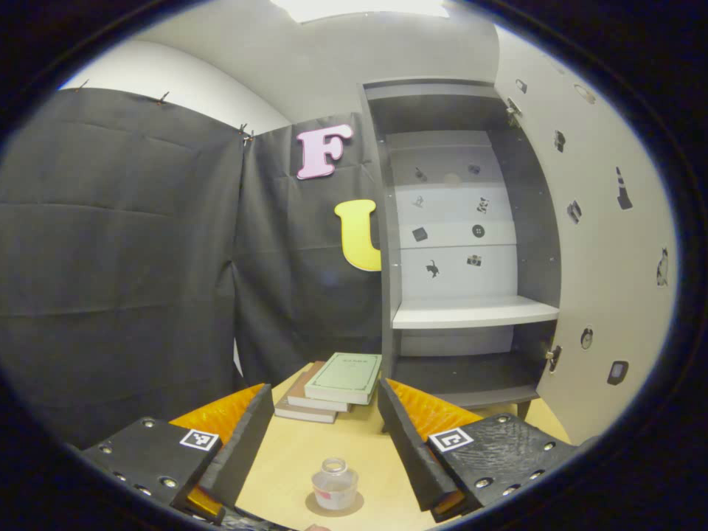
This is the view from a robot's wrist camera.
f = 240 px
How far does point column 165, row 241 sit from point column 299, row 155? Report lengths in centimetres.
80.1

Out of point column 212, row 231 and point column 391, row 313, which one is the farther away?
point column 212, row 231

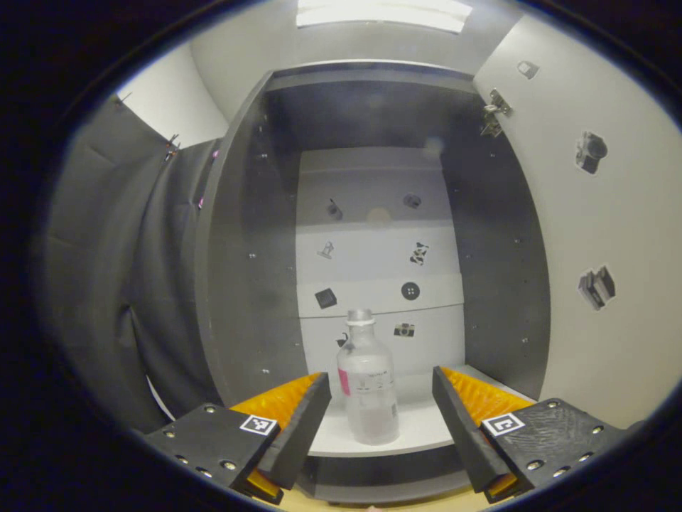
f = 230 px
How far does point column 473, row 146 sit from point column 430, row 171? Report lengths in centimetres.
20.1

Out of point column 452, row 295 and point column 430, row 171, which one is the farther away?
point column 430, row 171

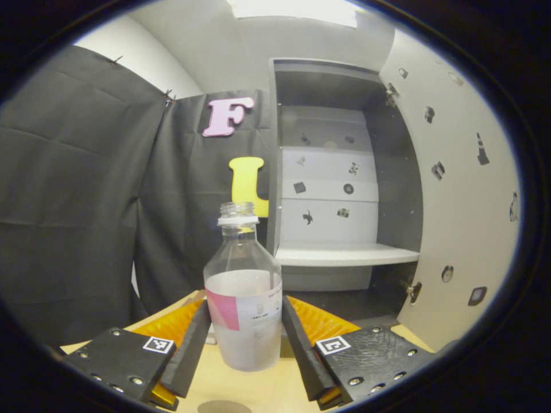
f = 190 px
How far does point column 315, row 184 sit from point column 107, row 268? Report lengths in centimetres.
105.9

Out of point column 255, row 168 and point column 322, row 230, which one is the farther away?
point column 255, row 168

